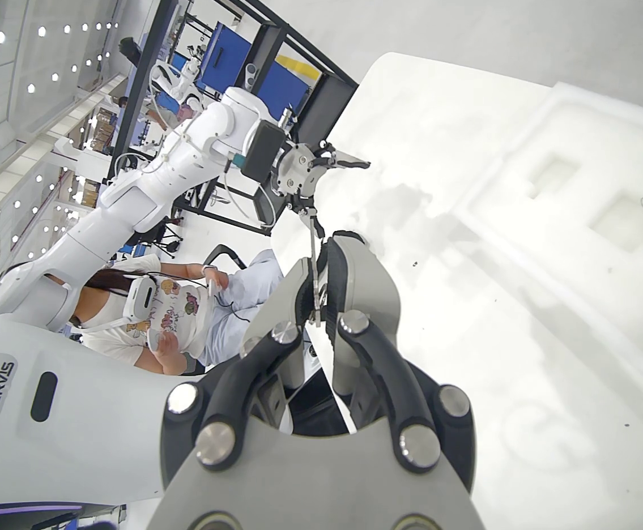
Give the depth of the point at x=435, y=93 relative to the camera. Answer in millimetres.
Approximately 482 millimetres.
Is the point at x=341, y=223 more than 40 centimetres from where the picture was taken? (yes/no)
Yes
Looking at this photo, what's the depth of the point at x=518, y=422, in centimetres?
Roughly 29.8 centimetres.
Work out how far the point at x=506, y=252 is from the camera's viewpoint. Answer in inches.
Roughly 12.2 inches.
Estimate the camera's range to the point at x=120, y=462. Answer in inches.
Around 15.7 inches.
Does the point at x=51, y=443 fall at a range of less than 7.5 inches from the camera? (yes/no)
No
